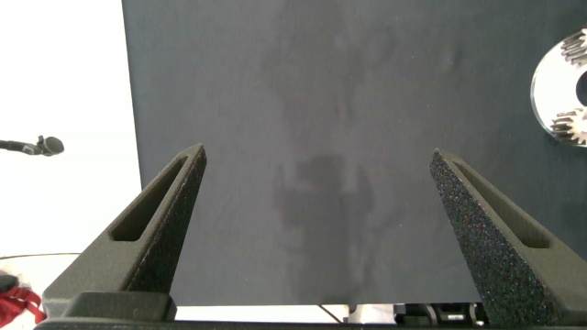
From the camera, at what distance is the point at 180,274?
0.431m

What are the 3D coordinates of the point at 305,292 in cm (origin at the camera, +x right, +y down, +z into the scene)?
(1.7, 17.9, 41.4)

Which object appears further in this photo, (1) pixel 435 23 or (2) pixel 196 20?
(2) pixel 196 20

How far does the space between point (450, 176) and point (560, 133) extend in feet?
1.168

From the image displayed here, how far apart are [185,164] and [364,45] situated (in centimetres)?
34.6

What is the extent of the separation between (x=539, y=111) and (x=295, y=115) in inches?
12.00

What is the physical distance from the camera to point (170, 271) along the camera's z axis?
88mm

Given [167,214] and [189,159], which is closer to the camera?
[167,214]

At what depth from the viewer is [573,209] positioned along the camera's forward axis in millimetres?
373

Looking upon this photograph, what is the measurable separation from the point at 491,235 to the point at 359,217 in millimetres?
322

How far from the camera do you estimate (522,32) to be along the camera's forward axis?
36.9cm

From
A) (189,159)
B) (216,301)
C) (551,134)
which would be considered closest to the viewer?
(189,159)

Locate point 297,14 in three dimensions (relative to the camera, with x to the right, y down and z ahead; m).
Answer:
(0.006, -0.200, 0.394)

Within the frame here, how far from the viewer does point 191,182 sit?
108 millimetres

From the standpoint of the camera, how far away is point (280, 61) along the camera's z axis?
400 millimetres

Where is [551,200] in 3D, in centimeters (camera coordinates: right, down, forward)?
(32.9, 4.5, 37.5)

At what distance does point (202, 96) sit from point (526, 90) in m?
0.422

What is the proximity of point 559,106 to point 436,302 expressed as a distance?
28.8 cm

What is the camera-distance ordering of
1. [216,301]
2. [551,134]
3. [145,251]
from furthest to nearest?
[216,301]
[551,134]
[145,251]

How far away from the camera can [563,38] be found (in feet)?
1.194

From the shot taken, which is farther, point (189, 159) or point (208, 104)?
point (208, 104)

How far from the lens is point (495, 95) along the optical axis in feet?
1.232

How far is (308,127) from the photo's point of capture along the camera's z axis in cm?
40.1
